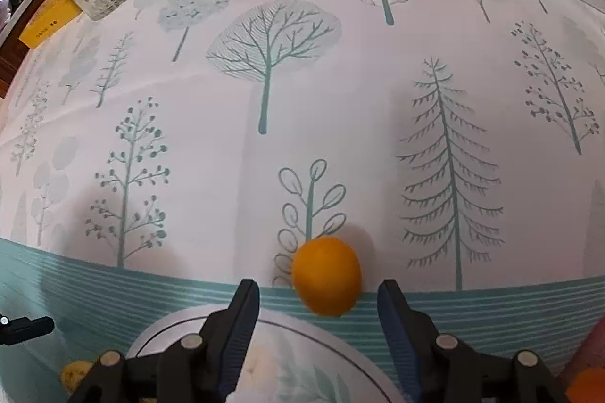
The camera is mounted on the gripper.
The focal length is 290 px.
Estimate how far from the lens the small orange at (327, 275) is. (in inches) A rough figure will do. 5
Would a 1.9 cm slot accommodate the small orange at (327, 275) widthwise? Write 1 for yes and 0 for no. 0
